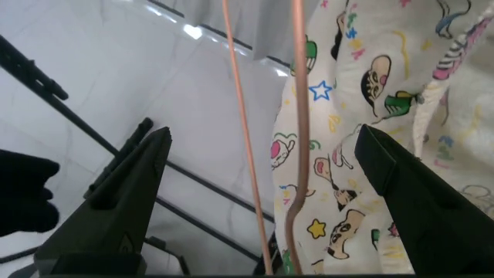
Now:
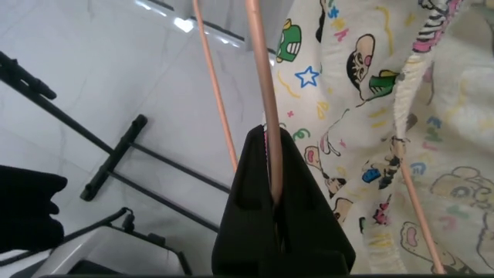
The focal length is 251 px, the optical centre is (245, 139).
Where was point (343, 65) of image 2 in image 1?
[357, 82]
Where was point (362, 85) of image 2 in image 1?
[376, 102]
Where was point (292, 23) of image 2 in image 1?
[308, 39]
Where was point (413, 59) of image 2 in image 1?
[432, 85]
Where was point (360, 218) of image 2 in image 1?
[372, 230]
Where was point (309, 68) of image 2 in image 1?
[323, 82]
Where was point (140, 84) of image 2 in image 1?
[148, 88]
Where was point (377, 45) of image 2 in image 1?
[392, 66]
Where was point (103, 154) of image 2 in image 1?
[108, 155]
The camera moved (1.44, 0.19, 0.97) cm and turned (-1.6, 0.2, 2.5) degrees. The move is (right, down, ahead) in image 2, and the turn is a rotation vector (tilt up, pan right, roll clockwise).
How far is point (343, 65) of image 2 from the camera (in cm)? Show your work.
In image 1: (357, 82)
Lens distortion: small
Without the rotation = (357, 82) rotated by (1.6, -0.2, -2.5) degrees = (354, 70)
Parallax in x = 354 - 343 = 11 px
Pixels from centre = 354 - 245 = 109 px
Depth = (focal length * move right - pixels from centre * move ahead) / parallax = (251 * 1.44 - 109 * 0.97) / 11 = (361.44 - 105.73) / 11 = 255.71 / 11 = 23.2 cm
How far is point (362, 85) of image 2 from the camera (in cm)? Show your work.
In image 1: (376, 102)
Lens distortion: small
Without the rotation = (376, 102) rotated by (1.6, -0.2, -2.5) degrees = (374, 89)
Parallax in x = 374 - 362 = 12 px
Pixels from centre = 374 - 245 = 129 px
Depth = (focal length * move right - pixels from centre * move ahead) / parallax = (251 * 1.44 - 129 * 0.97) / 12 = (361.44 - 125.13) / 12 = 236.31 / 12 = 19.7 cm
